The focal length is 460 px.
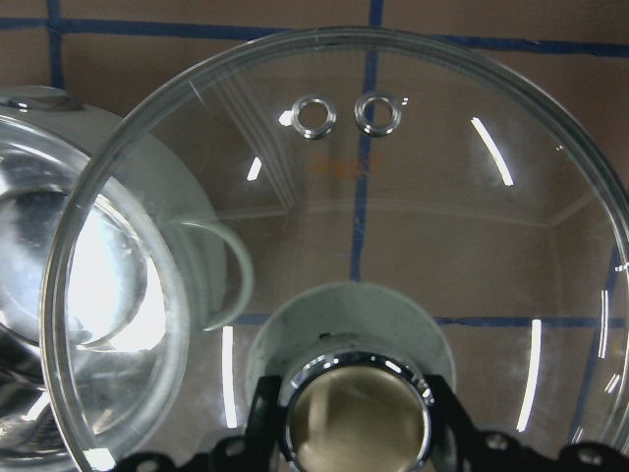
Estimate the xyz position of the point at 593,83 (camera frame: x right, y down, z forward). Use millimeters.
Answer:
(217, -120, 357)

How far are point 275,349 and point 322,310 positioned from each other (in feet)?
0.067

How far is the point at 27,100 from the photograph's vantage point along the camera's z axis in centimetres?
29.5

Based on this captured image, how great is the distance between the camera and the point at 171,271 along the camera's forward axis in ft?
0.900

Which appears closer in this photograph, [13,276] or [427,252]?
[13,276]

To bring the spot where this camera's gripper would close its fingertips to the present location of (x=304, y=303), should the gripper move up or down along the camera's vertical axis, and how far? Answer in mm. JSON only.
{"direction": "up", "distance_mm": 35}

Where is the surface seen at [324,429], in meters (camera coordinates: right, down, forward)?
(0.002, 0.054, 0.128)

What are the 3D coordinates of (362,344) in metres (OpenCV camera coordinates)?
(0.014, 0.033, 0.137)

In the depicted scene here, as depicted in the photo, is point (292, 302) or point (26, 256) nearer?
point (292, 302)

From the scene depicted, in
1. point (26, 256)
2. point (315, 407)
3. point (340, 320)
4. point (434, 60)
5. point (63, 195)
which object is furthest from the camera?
point (26, 256)

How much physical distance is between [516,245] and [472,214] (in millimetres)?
49

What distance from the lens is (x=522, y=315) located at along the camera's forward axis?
1.391ft

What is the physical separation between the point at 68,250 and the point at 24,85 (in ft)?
0.754

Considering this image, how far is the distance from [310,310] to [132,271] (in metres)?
0.194

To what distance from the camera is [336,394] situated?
0.419 feet

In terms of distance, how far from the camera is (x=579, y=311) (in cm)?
41.1

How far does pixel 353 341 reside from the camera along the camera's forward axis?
0.139m

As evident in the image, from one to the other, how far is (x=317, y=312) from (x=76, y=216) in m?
0.104

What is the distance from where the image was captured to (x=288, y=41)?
0.179 meters

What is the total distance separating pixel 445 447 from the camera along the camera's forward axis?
12.6 centimetres

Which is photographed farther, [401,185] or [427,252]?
[427,252]

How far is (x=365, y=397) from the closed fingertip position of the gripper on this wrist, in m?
0.035

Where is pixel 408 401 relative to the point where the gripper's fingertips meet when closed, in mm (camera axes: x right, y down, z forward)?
(14, -12, -34)

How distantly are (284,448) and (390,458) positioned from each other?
0.098 feet

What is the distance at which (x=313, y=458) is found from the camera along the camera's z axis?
0.128 metres

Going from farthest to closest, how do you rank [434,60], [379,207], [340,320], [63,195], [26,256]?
[379,207] > [26,256] > [63,195] > [434,60] > [340,320]

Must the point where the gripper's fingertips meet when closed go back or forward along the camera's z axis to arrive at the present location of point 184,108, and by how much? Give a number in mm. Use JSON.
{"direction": "forward", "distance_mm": 31}
